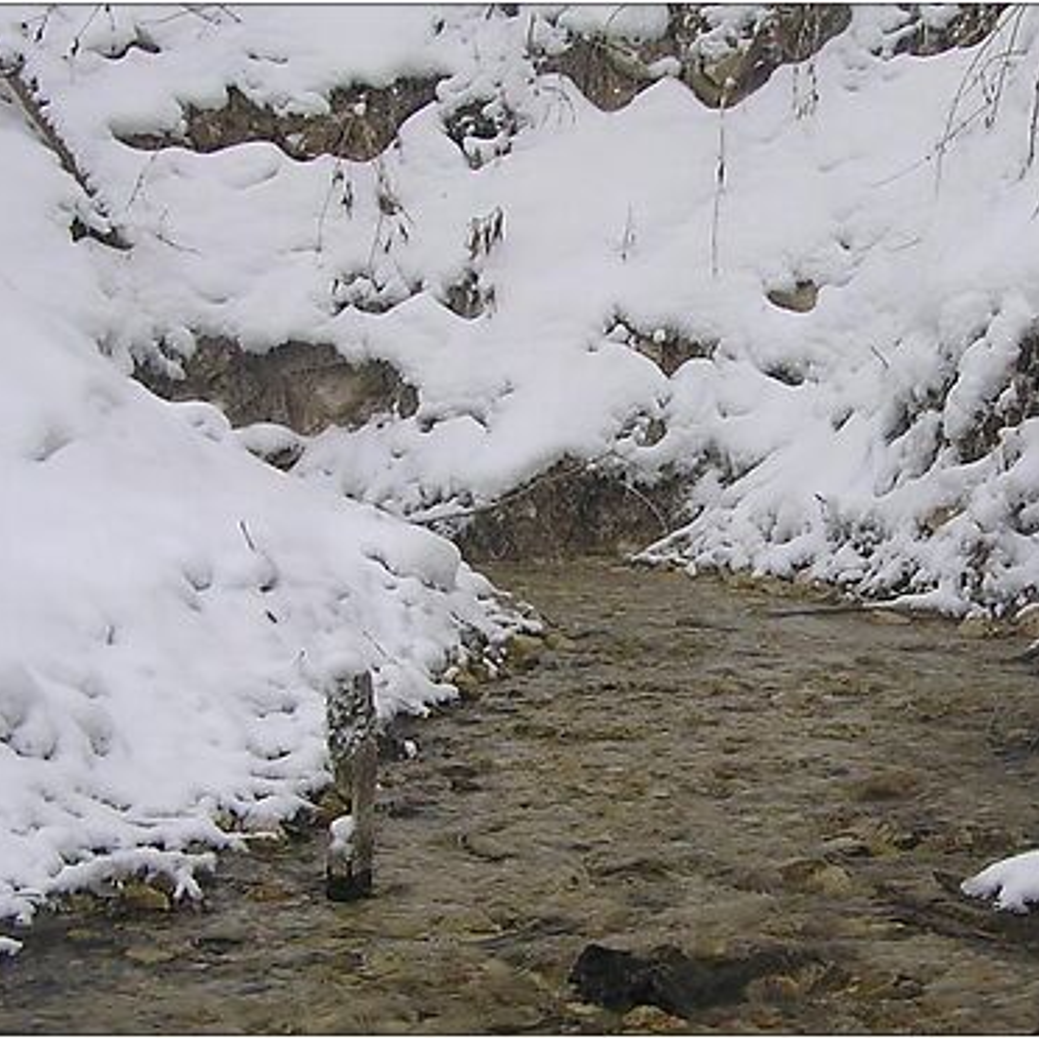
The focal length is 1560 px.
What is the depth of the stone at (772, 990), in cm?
259.6
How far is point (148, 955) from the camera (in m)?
2.701
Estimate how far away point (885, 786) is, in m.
3.701
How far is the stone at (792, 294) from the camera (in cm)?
807.0
